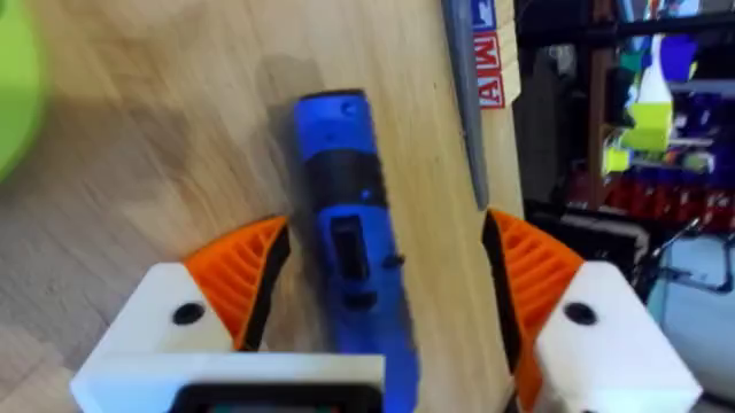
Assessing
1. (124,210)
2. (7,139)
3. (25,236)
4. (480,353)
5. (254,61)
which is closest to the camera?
(7,139)

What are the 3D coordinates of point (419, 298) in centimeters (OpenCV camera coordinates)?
(3.7, 7.7, 32.8)

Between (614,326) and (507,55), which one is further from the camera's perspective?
(507,55)

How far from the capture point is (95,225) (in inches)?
5.91

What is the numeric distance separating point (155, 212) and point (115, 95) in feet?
0.150

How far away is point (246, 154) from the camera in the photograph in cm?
19.3

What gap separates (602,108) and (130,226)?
3.962ft

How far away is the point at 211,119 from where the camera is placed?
7.00 inches

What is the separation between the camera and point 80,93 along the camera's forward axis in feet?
0.462

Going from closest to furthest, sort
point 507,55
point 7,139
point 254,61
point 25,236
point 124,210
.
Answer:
1. point 7,139
2. point 25,236
3. point 124,210
4. point 254,61
5. point 507,55

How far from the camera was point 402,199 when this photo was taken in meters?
0.292

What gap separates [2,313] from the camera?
0.134 metres

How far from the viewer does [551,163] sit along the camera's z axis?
3265mm

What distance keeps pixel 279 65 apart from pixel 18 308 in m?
0.137

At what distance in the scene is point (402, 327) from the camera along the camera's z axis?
22.0 cm

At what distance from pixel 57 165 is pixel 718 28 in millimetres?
562

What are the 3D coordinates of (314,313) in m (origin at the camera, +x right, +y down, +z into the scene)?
(-0.034, 0.065, 0.241)

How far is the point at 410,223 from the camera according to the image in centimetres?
30.4

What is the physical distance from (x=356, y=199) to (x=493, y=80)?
187 mm

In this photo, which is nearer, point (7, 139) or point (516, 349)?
point (7, 139)

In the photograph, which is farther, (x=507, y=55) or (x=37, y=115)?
(x=507, y=55)

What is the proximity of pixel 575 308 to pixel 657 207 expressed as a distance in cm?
366.2

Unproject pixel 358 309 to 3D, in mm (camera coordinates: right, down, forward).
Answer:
(-7, 54, 207)
